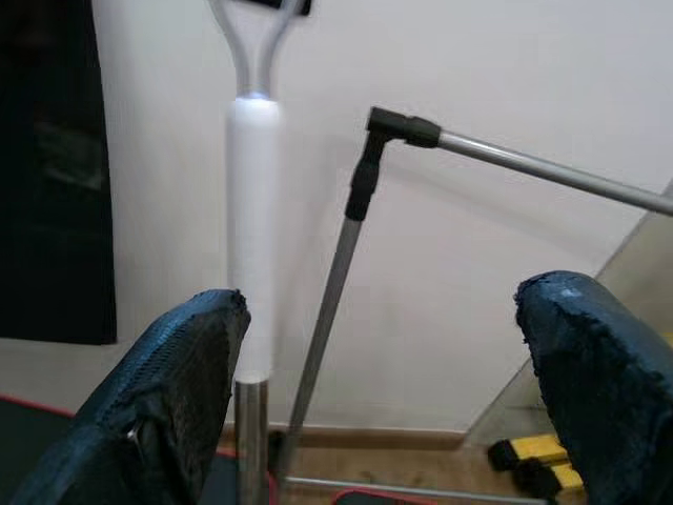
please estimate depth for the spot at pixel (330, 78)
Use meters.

I'd estimate 0.465 meters.

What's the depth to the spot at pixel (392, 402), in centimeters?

90.1 centimeters.

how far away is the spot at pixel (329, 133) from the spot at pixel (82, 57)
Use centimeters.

25.3 centimeters or so.

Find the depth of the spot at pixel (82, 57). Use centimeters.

That's 39.3 centimeters.

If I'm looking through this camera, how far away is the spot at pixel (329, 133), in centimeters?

About 49.9 centimeters from the camera.

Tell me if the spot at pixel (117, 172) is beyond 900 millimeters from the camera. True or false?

False

